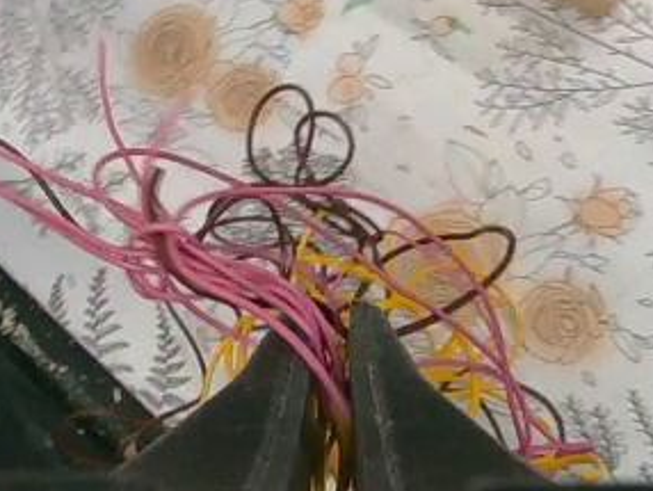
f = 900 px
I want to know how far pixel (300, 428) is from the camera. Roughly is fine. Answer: 0.10m
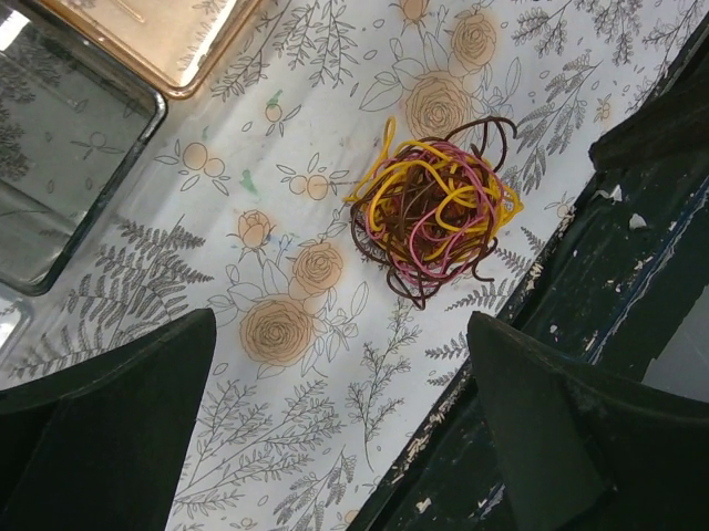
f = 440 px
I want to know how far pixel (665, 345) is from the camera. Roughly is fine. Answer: 0.32m
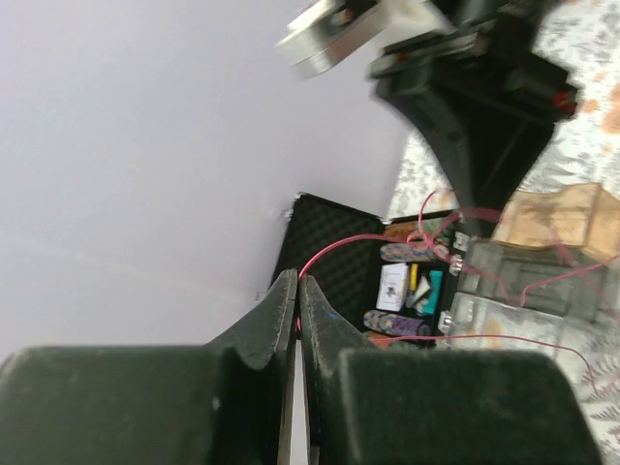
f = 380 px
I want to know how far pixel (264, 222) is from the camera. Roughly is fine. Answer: 0.82m
